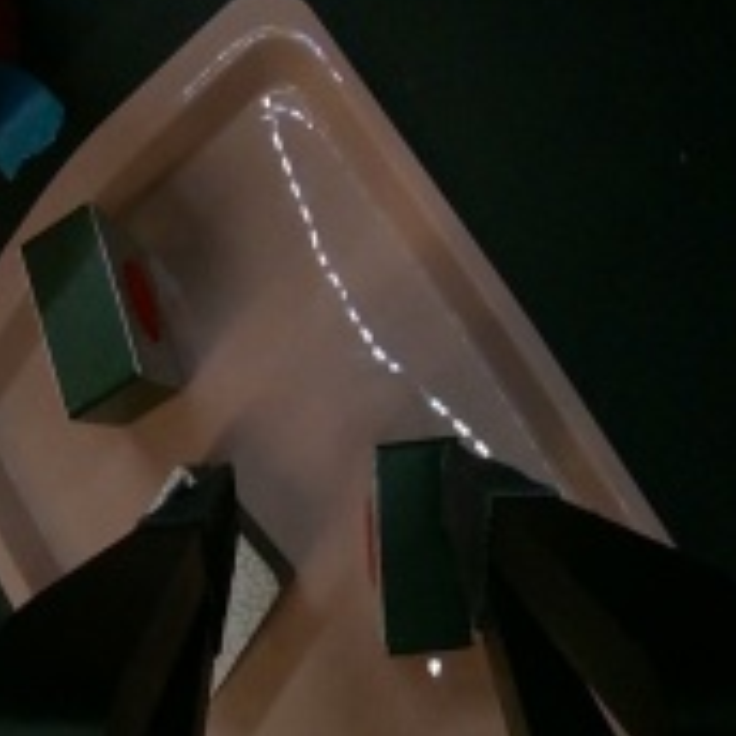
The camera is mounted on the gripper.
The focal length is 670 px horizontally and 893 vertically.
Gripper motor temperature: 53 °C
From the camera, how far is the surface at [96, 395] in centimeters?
15.8
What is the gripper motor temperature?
The gripper motor is at 53 °C.
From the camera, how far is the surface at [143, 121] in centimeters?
18.9
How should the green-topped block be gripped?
Gently, by two opposite sides
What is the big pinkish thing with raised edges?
A tray
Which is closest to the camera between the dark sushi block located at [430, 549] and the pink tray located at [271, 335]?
dark sushi block
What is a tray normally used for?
It is used for holding or carrying things.
